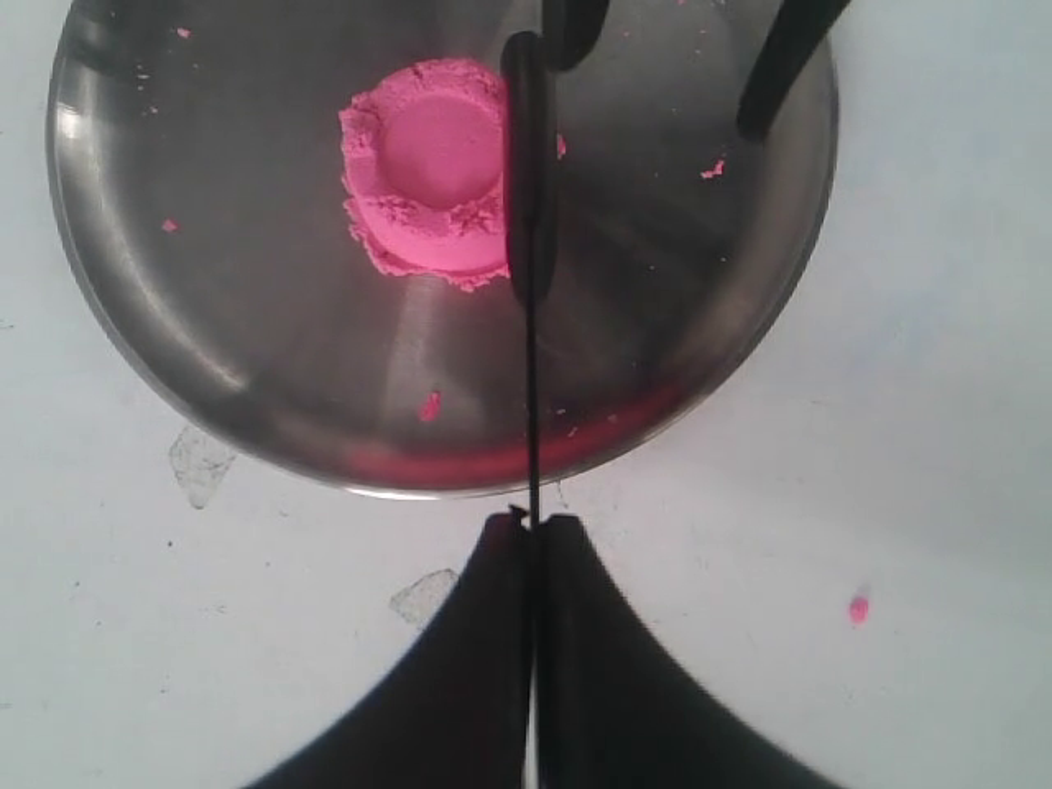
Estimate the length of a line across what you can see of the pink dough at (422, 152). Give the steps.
Actual size ~ 6.6 cm
Endpoints: (421, 61), (425, 272)
Size in pixels = sqrt((425 - 421)**2 + (272 - 61)**2) = 211 px
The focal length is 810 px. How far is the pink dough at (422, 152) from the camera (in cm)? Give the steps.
Depth = focal length * actual size / size in pixels = 810 * 6.6 / 211 = 25.3 cm
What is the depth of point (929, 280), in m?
0.267
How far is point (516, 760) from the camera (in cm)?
6.3
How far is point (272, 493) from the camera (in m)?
0.262
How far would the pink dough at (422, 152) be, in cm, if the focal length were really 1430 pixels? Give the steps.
Depth = focal length * actual size / size in pixels = 1430 * 6.6 / 211 = 44.7 cm
